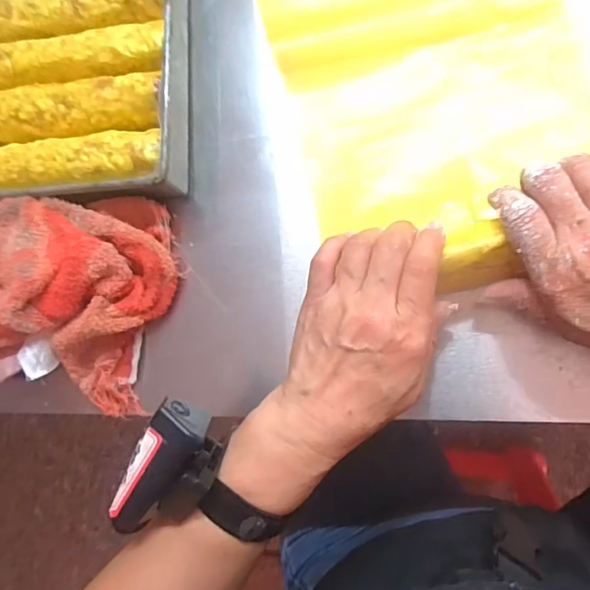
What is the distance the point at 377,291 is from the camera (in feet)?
0.936

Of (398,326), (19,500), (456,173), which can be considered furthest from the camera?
(19,500)

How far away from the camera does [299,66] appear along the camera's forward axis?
36.5 centimetres

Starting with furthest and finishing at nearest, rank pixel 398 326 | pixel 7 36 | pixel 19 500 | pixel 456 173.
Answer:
pixel 19 500 → pixel 7 36 → pixel 456 173 → pixel 398 326

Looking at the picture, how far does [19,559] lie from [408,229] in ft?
6.166

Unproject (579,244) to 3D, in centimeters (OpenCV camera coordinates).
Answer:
(15.4, -2.7, 25.9)

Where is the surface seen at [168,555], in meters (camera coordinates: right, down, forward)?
(-0.068, 0.146, 0.292)

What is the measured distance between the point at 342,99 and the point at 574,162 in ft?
0.549

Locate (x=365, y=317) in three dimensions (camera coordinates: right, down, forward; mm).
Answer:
(41, 13, 283)

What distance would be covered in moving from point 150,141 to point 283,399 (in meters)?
0.212

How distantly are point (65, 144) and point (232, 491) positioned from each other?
10.82 inches

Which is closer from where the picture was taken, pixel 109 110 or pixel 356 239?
pixel 356 239

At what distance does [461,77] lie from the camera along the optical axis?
1.146 feet

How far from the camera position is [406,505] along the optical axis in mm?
481

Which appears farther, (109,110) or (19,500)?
(19,500)

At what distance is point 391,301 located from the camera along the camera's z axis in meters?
0.284

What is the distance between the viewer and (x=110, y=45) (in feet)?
1.286

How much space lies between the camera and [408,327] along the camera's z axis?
0.280 m

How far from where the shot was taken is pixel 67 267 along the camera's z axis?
356 mm

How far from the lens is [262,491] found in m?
0.286

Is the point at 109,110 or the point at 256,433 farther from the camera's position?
the point at 109,110

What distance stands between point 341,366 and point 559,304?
0.416ft

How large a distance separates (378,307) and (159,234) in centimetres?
18.4
